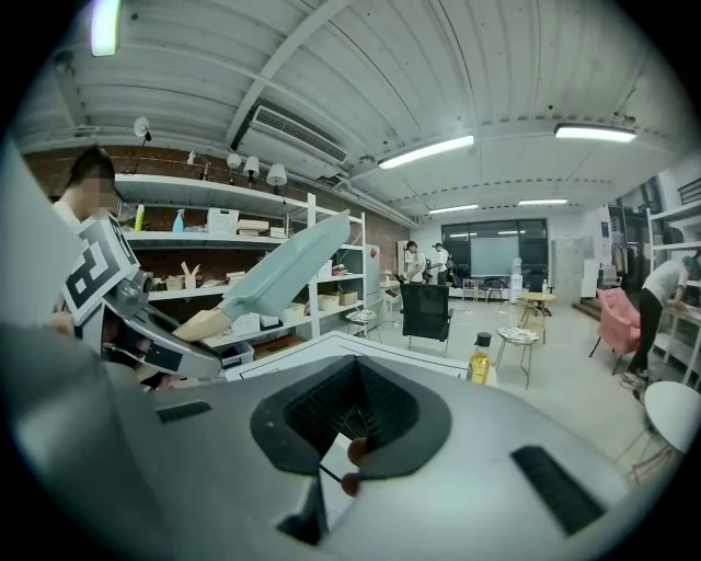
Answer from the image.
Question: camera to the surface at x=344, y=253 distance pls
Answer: About 113.9 in

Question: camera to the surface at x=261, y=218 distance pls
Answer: About 76.5 in

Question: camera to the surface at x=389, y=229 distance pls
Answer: About 185.0 in

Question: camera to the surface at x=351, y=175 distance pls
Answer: About 106.2 in

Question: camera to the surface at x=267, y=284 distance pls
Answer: About 5.8 in

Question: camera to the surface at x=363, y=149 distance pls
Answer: About 85.6 in

